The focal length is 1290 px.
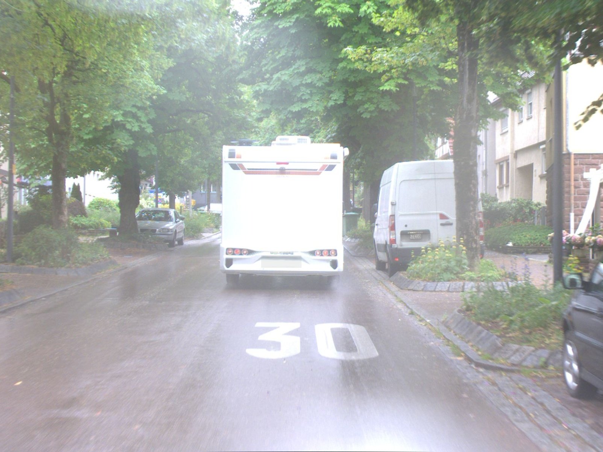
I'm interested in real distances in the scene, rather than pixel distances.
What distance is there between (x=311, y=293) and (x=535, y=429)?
13.9 m

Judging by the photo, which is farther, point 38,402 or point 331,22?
point 331,22

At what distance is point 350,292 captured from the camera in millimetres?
22916

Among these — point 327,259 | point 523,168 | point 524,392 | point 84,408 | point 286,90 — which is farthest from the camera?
point 523,168

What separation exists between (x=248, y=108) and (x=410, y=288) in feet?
73.4

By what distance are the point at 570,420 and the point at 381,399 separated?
156cm

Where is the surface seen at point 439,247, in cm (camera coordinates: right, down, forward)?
(289, 44, 2698)

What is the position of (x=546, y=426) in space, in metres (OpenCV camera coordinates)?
(1.75, 1.43, 9.22)

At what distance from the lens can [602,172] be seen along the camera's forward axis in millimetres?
31113

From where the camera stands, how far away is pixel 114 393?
10.4 meters

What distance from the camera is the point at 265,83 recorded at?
4370cm

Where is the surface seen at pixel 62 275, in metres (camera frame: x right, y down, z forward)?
(-4.95, 1.01, 26.73)

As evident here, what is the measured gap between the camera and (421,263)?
2561 centimetres

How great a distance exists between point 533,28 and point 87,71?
2019 cm

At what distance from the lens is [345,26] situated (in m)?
41.0

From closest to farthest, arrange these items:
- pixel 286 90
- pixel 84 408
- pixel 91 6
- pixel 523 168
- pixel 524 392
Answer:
pixel 84 408, pixel 524 392, pixel 91 6, pixel 286 90, pixel 523 168

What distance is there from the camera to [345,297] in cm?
2173

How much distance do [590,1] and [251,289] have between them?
1360 cm

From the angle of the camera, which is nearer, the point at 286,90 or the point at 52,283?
the point at 52,283

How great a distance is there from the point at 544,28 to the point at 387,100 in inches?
986

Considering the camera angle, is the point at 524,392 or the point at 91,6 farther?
the point at 91,6

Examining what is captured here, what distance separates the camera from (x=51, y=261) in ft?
91.4

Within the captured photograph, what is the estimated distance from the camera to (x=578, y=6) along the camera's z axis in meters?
10.3
